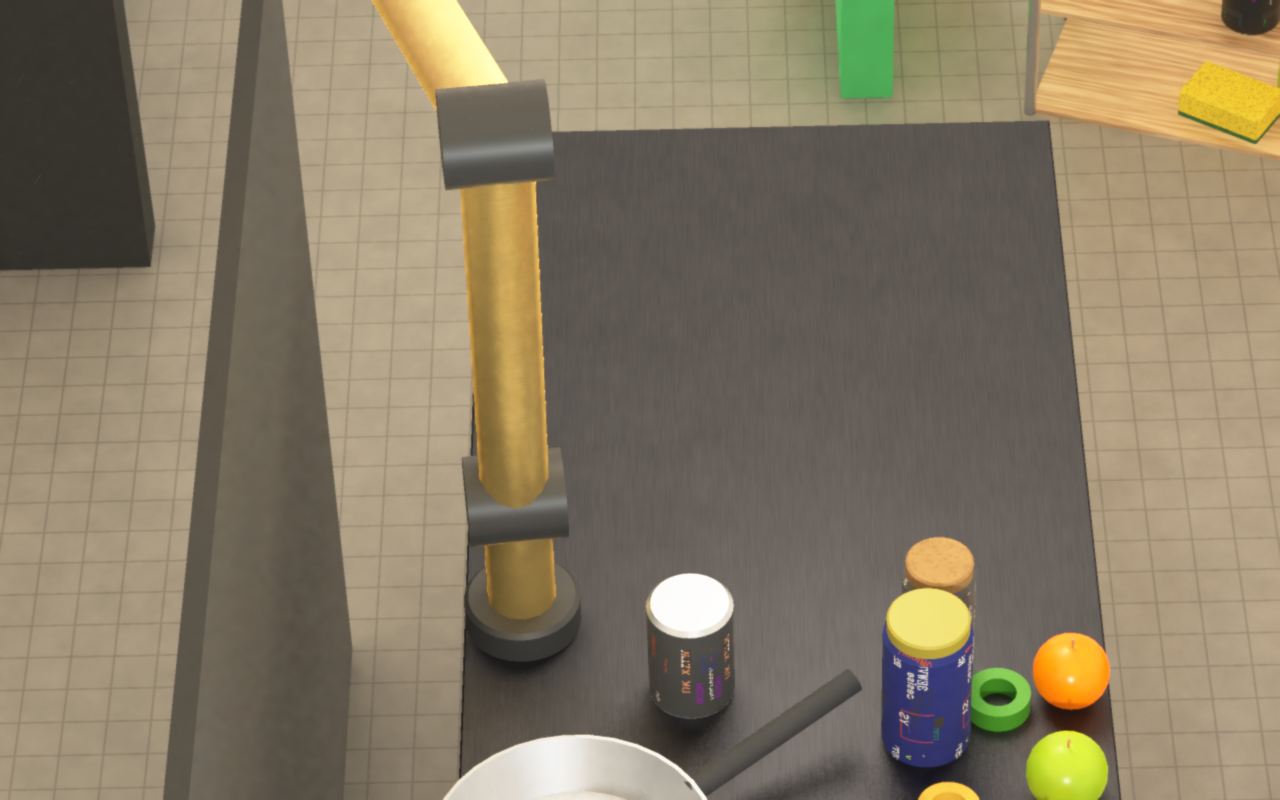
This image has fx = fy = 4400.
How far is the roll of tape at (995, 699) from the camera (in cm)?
371.7
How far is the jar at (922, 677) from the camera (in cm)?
365.8
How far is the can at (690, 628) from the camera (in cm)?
385.0
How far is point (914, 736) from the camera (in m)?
3.695
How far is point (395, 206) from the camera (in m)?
5.399
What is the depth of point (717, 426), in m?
4.029
